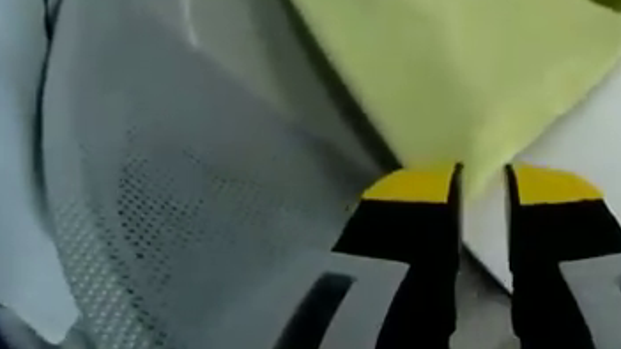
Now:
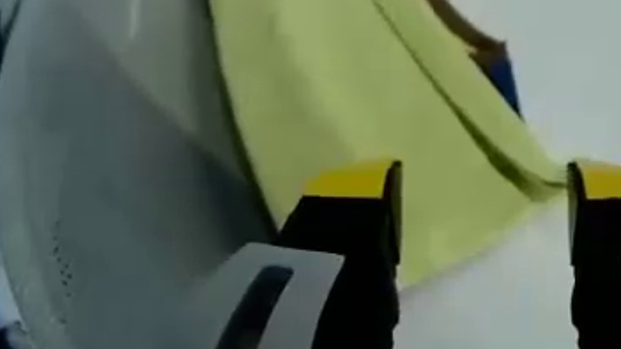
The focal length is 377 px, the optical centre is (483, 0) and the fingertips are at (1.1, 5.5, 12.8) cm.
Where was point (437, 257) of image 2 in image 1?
[555, 103]
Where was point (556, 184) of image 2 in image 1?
out of view
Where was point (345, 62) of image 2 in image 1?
out of view
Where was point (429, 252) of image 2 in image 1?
[544, 99]
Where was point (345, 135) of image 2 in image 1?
[428, 5]
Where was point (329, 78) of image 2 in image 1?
out of view
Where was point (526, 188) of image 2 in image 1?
out of view
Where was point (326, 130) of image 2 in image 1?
[408, 6]
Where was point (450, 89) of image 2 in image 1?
out of view
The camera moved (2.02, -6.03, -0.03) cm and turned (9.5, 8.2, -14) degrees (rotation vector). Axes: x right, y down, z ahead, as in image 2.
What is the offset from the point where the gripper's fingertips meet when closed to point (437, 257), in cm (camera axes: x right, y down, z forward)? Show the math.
Match in image 1: (555, 103)
Lens distortion: too large to triangulate
Depth ≈ 17.9 cm
Right of the camera ≈ -2.6 cm
Down from the camera ≈ 14.8 cm
Offset = (right, down, depth) − fingertips = (-2.6, 14.8, 17.9) − (1.1, 5.5, 12.8) = (-3.7, 9.3, 5.1) cm
Between the fingers? no
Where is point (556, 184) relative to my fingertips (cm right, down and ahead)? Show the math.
Match in image 1: out of view, so can't triangulate
Depth ≈ 22.1 cm
Right of the camera ≈ 4.8 cm
Down from the camera ≈ 12.0 cm
Offset = (right, down, depth) − fingertips = (4.8, 12.0, 22.1) − (1.1, 5.5, 12.8) = (3.7, 6.5, 9.3) cm
Between the fingers? no
